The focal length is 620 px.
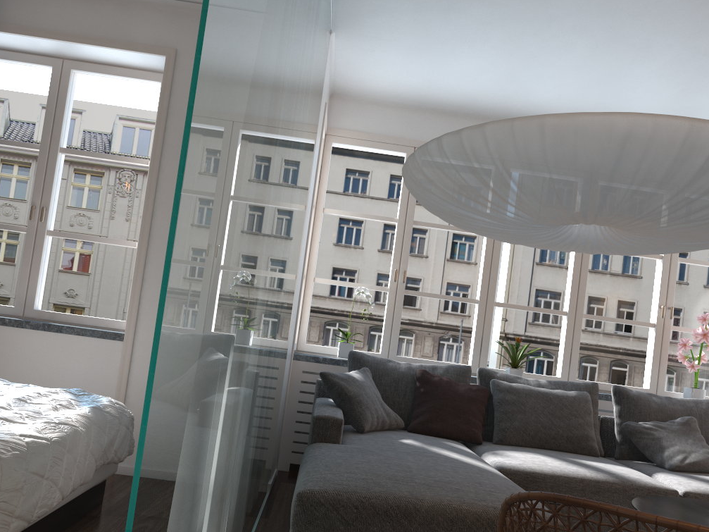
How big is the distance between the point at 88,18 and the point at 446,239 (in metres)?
56.7

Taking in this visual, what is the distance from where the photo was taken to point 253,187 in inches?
59.9

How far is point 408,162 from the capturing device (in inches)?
91.2

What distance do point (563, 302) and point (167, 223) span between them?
5233 cm

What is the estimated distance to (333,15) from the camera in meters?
3.71

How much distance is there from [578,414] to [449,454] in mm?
1208

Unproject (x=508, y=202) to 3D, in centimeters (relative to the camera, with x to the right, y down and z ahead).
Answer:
(52, -21, 214)

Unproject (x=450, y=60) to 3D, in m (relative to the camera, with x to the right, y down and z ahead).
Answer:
(0.61, -1.30, 4.07)

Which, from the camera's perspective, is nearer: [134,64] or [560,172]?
[560,172]

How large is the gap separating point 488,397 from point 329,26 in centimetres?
247

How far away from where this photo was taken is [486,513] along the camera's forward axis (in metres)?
2.11

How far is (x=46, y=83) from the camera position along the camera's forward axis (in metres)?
31.2

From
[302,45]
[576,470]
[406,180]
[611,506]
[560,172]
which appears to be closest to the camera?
[611,506]

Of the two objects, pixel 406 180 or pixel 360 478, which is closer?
pixel 360 478

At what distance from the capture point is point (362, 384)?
11.9 feet

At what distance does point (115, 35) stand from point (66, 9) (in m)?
0.33

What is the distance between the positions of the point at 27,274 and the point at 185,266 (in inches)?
136

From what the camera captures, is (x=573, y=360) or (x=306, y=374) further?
(x=573, y=360)

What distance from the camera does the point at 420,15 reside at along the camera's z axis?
3590 millimetres

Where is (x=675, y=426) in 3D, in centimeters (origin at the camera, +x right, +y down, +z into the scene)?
(202, 101, 386)

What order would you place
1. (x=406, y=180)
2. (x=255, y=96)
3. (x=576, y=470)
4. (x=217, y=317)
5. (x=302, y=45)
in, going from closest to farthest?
(x=217, y=317)
(x=255, y=96)
(x=302, y=45)
(x=406, y=180)
(x=576, y=470)

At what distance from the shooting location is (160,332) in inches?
32.8

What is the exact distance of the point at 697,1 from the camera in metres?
3.14
